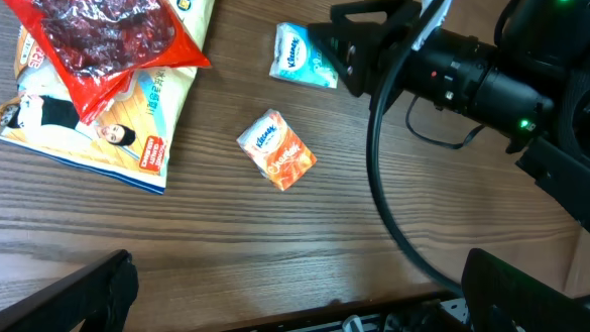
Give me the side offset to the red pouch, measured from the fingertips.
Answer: left 139 mm
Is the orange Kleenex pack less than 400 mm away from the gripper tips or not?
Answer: yep
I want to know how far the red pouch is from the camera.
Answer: approx. 222 mm
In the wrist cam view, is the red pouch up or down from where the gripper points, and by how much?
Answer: up 58 mm
